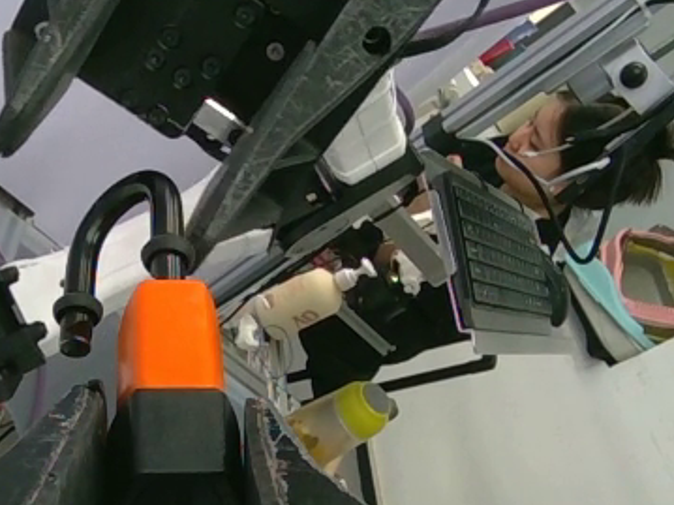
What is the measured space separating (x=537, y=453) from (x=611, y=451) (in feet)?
0.716

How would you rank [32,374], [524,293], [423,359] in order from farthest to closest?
[423,359]
[524,293]
[32,374]

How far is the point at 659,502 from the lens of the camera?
2285mm

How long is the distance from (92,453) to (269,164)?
0.105 metres

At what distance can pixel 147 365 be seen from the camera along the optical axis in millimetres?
132

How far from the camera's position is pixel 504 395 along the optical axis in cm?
277.8

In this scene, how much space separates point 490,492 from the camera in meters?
2.598

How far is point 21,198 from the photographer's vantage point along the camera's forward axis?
2.821 ft

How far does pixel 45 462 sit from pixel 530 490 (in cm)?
259.5

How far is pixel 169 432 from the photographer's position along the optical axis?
123mm

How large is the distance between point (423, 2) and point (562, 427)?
253.0 centimetres

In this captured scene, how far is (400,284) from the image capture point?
5.209ft

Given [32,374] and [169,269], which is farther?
[32,374]

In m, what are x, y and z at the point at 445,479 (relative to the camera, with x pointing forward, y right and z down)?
(2.735, 0.353, 0.756)

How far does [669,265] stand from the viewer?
2.760m

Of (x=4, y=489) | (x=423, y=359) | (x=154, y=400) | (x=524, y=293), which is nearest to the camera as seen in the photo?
(x=4, y=489)

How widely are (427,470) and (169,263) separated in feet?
9.063

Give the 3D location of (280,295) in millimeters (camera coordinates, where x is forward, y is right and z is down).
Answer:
(1254, -89, 67)

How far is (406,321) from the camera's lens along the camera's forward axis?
1642mm

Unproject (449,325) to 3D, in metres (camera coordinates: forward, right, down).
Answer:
(1.708, 0.222, 0.152)

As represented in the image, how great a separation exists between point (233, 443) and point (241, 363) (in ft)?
3.246

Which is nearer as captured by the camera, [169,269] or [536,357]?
[169,269]
